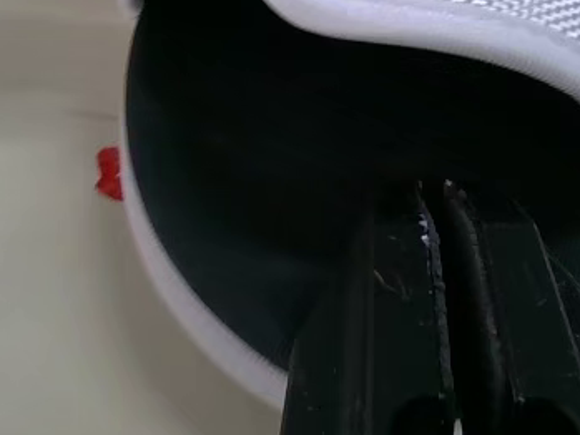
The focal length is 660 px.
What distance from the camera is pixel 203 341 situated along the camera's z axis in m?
0.111

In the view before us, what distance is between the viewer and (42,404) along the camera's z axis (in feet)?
0.367

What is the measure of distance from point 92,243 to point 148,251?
0.038 ft

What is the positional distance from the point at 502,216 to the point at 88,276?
76 mm

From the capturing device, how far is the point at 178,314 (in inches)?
4.47

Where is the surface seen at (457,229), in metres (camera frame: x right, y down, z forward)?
(0.018, 0.001, 0.070)

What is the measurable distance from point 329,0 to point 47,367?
2.98 inches

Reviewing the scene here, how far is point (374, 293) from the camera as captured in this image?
0.064 metres

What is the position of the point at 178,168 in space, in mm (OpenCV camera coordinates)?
(-19, -9, 118)

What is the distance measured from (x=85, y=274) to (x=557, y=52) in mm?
86

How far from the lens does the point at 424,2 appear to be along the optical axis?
0.077 meters

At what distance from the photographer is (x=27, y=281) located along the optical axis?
121 mm

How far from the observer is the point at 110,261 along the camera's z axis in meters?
0.120

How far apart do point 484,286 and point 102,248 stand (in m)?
0.077

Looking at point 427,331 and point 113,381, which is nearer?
point 427,331

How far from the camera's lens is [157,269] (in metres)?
0.116

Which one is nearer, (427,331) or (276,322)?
(427,331)

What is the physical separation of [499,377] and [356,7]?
45 millimetres

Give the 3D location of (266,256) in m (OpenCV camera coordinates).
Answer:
(-0.003, 0.006, 0.107)

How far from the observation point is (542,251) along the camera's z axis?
67 mm
